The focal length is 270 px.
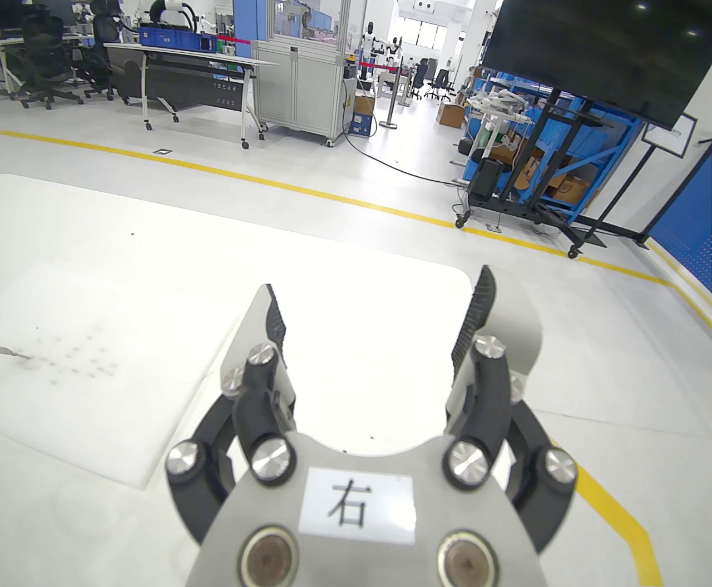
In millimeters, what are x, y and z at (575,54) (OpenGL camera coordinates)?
(1219, 1286, -1388)

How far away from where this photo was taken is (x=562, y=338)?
1270mm

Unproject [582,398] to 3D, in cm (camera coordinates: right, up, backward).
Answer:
(90.6, -47.9, -104.3)

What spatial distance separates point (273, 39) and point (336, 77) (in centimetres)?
65.6

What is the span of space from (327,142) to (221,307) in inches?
121.95

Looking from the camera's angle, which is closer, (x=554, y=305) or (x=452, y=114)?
(x=554, y=305)

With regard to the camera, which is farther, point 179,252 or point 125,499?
point 179,252

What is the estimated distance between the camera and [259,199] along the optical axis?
1.871 meters

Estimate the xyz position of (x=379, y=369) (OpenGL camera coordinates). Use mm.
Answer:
(25, -104, -316)

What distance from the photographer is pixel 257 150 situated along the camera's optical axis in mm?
2459

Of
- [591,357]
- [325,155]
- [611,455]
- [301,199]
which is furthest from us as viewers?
[325,155]

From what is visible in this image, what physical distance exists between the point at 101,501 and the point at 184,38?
3183 mm

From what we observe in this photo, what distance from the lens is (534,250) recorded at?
6.192 ft

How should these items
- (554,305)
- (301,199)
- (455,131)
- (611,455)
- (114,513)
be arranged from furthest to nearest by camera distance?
(455,131) > (301,199) > (554,305) > (611,455) > (114,513)

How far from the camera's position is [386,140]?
3463mm

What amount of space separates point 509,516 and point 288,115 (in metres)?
3.249

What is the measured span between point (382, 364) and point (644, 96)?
231.9 cm

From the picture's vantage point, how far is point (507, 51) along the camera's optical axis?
146.3cm

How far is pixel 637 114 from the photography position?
1484 millimetres

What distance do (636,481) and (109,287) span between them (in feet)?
5.055

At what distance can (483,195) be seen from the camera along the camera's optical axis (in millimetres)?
2202

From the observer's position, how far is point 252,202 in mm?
1822
